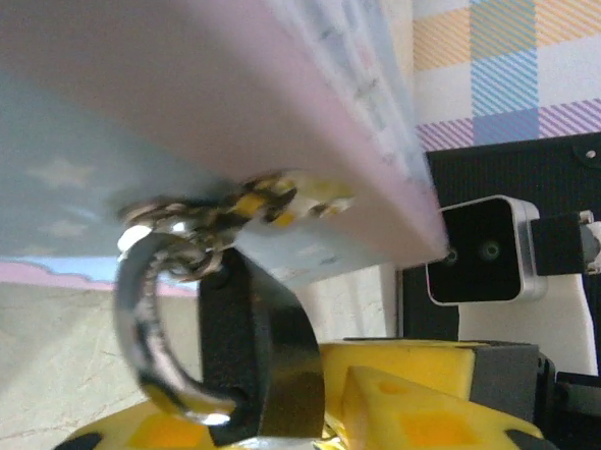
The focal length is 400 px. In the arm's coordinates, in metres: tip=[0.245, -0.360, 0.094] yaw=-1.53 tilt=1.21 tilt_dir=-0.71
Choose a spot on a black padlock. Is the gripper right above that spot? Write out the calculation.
Black padlock: at (258, 361)
Spot straight below the gripper: (93, 377)
Offset right in the picture ≈ -0.032 m, ignoring height (the point only appears right of the landing spot because of the viewpoint)
Offset up in the picture ≈ 0.006 m
Picture right, in the arm's axes = (cos(yaw), sin(yaw)) = (cos(-1.53), sin(-1.53)) = (0.041, -0.999)
Picture up, in the arm's axes = (-sin(yaw), cos(yaw)) = (0.999, 0.041)
Move = offset right × picture right + offset up × picture up = -0.032 × (0.041, -0.999) + 0.006 × (0.999, 0.041) = (0.005, 0.032) m
Goal = tip + move = (0.245, -0.360) + (0.005, 0.032) = (0.250, -0.328) m
Length of the move = √(0.005² + 0.032²) = 0.032 m
Lined up (within 0.02 m)? 0.032 ≥ 0.02, so no
